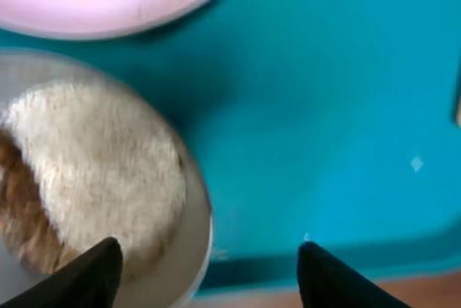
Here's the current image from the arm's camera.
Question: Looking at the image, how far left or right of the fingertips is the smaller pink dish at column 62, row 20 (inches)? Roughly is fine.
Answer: left: 2 inches

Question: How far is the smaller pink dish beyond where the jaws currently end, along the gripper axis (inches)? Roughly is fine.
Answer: 2 inches

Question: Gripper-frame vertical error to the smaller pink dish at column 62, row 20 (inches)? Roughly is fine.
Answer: up: 3 inches

